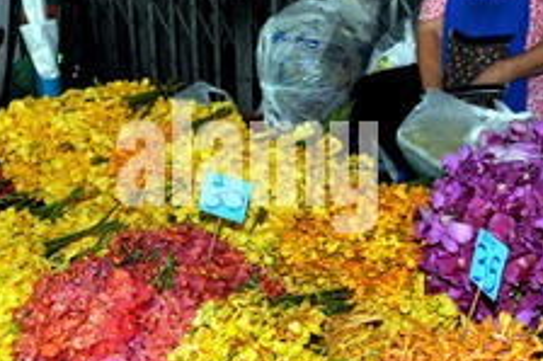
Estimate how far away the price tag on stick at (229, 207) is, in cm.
213.7
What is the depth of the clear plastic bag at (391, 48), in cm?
393.9
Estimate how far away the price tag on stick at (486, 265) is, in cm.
185.4
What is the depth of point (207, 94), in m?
3.123
